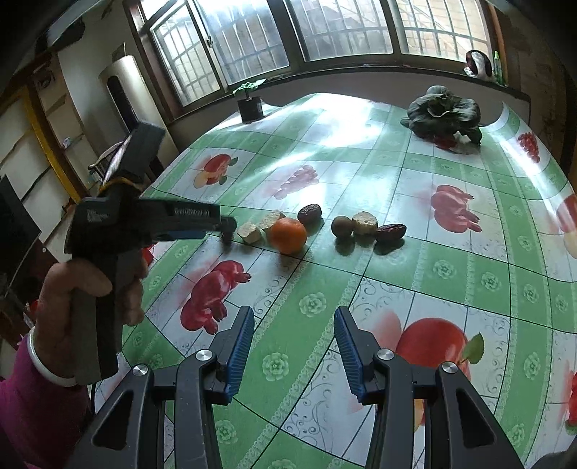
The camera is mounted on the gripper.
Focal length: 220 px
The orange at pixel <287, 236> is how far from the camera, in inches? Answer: 8.1 in
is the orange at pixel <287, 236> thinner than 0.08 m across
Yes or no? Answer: Yes
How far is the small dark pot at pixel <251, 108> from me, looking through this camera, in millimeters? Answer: 457 mm
